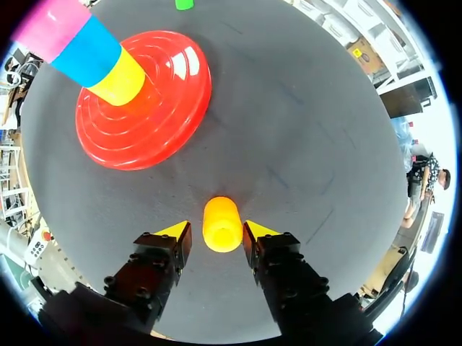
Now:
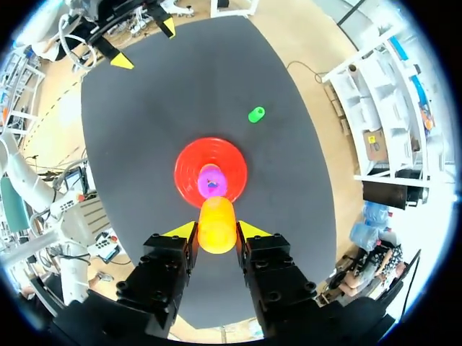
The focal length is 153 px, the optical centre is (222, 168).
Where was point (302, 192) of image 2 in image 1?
[327, 68]
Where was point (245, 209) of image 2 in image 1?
[234, 127]
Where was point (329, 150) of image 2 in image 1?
hidden
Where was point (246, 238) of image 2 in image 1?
on the gripper
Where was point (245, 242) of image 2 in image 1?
on the gripper
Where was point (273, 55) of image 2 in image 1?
out of view
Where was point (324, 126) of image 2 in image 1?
hidden
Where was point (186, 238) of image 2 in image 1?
on the gripper
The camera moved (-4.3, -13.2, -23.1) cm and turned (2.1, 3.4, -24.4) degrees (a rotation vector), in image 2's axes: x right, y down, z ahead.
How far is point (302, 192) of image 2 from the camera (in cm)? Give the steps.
Match in image 1: (327, 68)
Lens distortion: too large to triangulate
Depth by eye ≈ 38.9 cm
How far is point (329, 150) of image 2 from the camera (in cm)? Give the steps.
Match in image 1: hidden, so can't triangulate
Depth by eye ≈ 117.9 cm
